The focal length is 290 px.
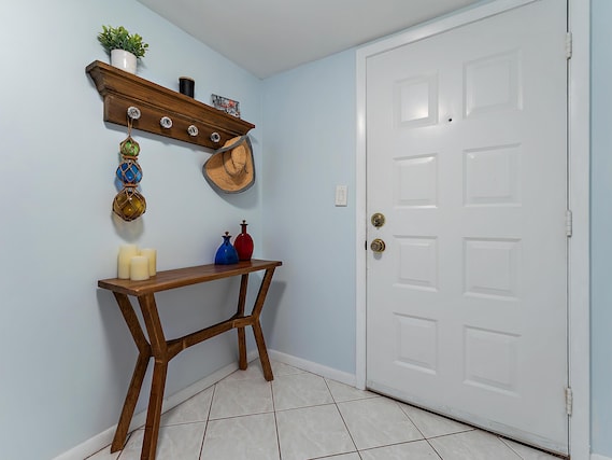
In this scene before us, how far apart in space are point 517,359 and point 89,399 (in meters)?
1.94

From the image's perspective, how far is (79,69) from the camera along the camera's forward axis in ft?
4.11

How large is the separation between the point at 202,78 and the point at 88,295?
1.34 meters

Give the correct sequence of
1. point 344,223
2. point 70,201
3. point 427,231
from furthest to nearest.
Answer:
point 344,223 > point 427,231 > point 70,201

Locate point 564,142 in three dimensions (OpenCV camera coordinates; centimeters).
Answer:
(110, -37, 121)

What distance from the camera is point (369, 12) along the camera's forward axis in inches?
58.6

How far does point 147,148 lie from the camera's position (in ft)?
4.93

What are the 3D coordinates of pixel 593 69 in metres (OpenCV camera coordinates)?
(1.17, -0.65, 1.15)

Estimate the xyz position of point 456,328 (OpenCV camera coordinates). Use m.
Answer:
(0.78, 0.50, 1.47)

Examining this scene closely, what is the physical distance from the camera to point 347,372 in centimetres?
184

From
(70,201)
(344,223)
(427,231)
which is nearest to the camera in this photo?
(70,201)

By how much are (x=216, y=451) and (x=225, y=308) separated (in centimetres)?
82

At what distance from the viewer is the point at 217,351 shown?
6.30ft

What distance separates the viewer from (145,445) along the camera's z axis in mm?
1211

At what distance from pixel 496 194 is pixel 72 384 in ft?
6.75

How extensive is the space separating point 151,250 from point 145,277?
14 cm

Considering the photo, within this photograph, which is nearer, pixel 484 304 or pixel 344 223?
pixel 484 304

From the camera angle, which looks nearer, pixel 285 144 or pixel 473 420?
pixel 473 420

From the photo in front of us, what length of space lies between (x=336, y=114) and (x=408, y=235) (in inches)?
35.1

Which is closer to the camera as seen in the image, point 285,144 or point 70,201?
point 70,201

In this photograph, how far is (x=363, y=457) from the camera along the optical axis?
1.25m

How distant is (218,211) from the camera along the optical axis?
190 cm

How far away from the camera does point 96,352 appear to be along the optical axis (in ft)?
4.36
